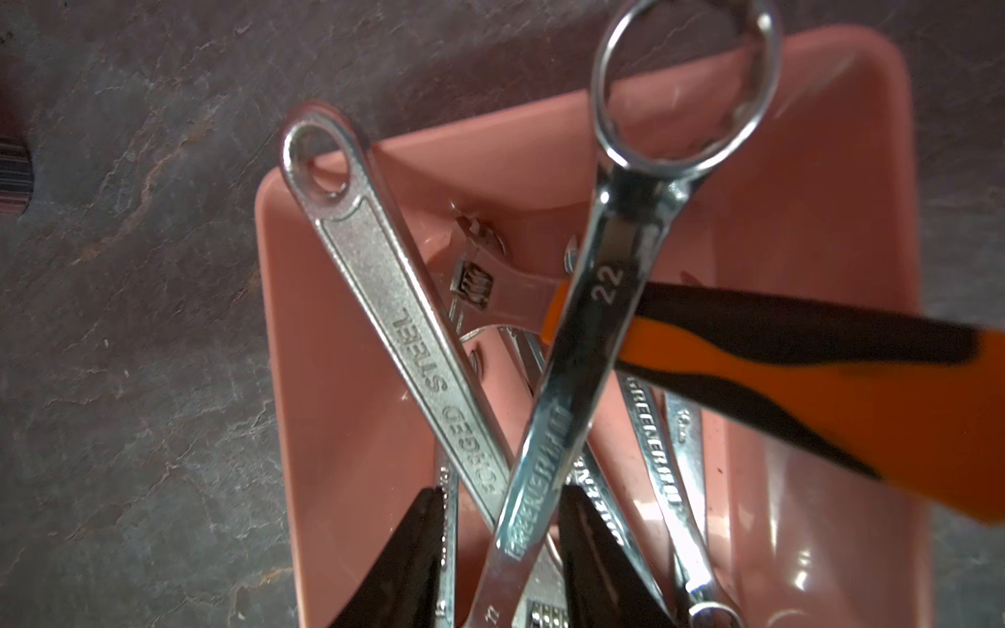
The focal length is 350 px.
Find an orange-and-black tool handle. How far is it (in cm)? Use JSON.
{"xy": [881, 389], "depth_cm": 5.8}
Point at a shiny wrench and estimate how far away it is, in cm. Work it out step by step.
Position in the image: (354, 216)
Endpoints: (296, 111), (505, 481)
Apparent size = sqrt((505 - 296)^2 + (481 - 111)^2) = 425 px
True size: about 12.1 cm
Depth = focal length * true size / apparent size = 350 * 12.1 / 425 = 10.0 cm
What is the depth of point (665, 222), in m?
0.078
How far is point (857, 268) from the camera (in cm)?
7.3
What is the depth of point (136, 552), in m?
0.269
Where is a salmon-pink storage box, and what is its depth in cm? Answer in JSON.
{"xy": [842, 251], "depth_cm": 7.6}
